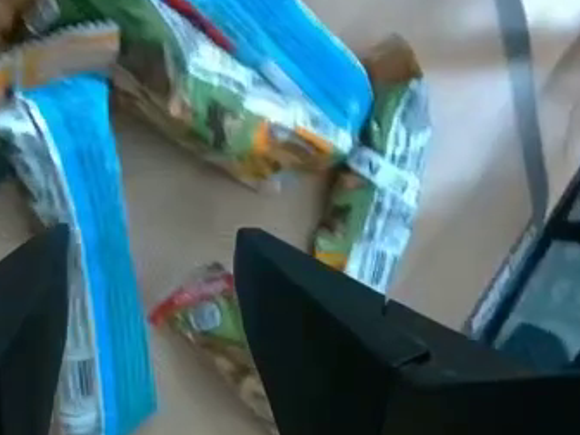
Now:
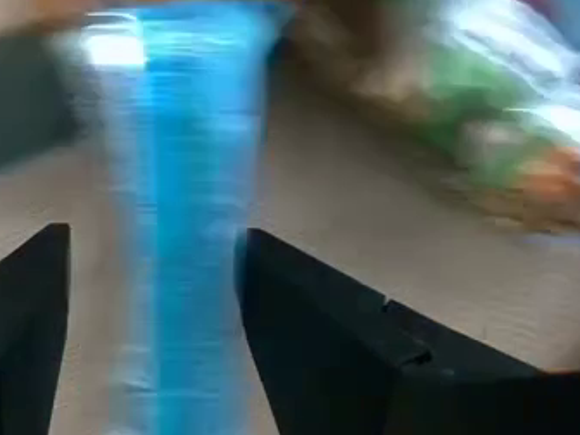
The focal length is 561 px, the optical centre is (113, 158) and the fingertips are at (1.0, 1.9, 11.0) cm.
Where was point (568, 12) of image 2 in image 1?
[238, 49]
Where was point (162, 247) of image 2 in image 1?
[89, 245]
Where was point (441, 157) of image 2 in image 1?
[205, 145]
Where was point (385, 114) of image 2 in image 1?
[174, 126]
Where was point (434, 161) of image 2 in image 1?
[202, 149]
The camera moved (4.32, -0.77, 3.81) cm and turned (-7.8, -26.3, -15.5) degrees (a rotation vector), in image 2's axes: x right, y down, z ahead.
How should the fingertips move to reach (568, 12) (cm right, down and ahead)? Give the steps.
Same point in image 1: (238, 49)
Lens distortion: too large to triangulate
Depth ≈ 9.0 cm
Right of the camera = (x - centre x) * depth / focal length = (568 - 113) * 9.0 / 561 = 7.3 cm
Down from the camera = (y - centre y) * depth / focal length = (12 - 158) * 9.0 / 561 = -2.3 cm
From the fingertips = (right, down, depth) - fingertips = (7.3, -2.3, 9.0) - (1.0, 1.9, 11.0) = (6.3, -4.2, -2.0) cm
Would closing now pinch that exact spot? no
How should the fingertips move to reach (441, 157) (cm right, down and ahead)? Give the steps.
Same point in image 1: (205, 145)
Lens distortion: small
Without the rotation = (205, 145) rotated by (7.8, 26.3, 15.5) degrees = (526, 128)
Disparity in x = 526 - 441 = 85 px
Pixels from centre = 526 - 113 = 413 px
Depth = (focal length * move right - pixels from centre * move ahead) / disparity = (561 * 4.32 - 413 * 3.81) / 85 = (2423.52 - 1573.53) / 85 = 849.99 / 85 = 10.0 cm
Right of the camera = (x - centre x) * depth / focal length = (441 - 113) * 10.0 / 561 = 5.8 cm
Down from the camera = (y - centre y) * depth / focal length = (157 - 158) * 10.0 / 561 = 0.0 cm
From the fingertips = (right, down, depth) - fingertips = (5.8, 0.0, 10.0) - (1.0, 1.9, 11.0) = (4.8, -1.9, -1.0) cm
Would closing now pinch that exact spot? no
